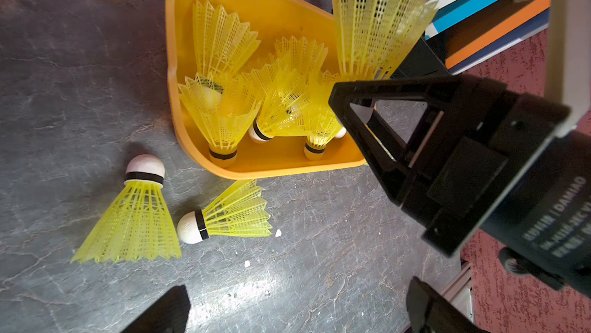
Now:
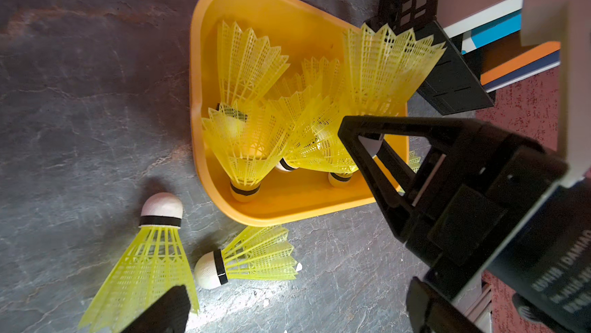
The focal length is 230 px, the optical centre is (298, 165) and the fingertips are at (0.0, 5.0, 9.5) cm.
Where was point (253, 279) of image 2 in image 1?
[233, 236]
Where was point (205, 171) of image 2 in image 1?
[184, 133]
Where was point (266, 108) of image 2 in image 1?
[238, 79]
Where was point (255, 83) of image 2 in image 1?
[228, 56]
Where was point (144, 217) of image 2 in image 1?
[129, 174]
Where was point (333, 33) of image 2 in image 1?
[303, 16]
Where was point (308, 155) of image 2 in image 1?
[282, 125]
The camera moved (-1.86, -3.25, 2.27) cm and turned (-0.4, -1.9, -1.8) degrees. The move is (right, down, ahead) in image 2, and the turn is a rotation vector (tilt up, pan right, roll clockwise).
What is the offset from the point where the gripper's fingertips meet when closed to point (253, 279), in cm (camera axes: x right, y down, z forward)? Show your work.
In image 1: (233, 236)
Lens distortion: small
Without the rotation = (233, 236) rotated by (0.4, 1.9, 1.8) degrees = (239, 232)
Parallax in y = 232 − 279 = -47 px
Pixels from centre = 232 − 165 = 67 px
Depth = (focal length × move down − pixels from centre × move ahead) ÷ parallax = (230 × (-3.25) − 67 × 2.27) ÷ (-47) = (-747.5 − 152.09) ÷ (-47) = -899.59 ÷ (-47) = 19.1 cm
Right of the camera ≈ -3.7 cm
Down from the camera ≈ 8.9 cm
From the fingertips = (right, down, depth) − fingertips = (-3.7, 8.9, 19.1) − (0.0, 5.0, 9.5) = (-3.7, 3.9, 9.6) cm
If I closed now, would that point be between the fingertips? no
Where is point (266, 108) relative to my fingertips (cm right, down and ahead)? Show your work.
In image 1: (238, 79)
Lens distortion: small, but non-square pixels can throw off triangulation
Depth by eye ≈ 18.7 cm
Right of the camera ≈ -2.7 cm
Down from the camera ≈ -4.3 cm
From the fingertips = (right, down, depth) − fingertips = (-2.7, -4.3, 18.7) − (0.0, 5.0, 9.5) = (-2.7, -9.3, 9.2) cm
If I closed now, would that point be between the fingertips? no
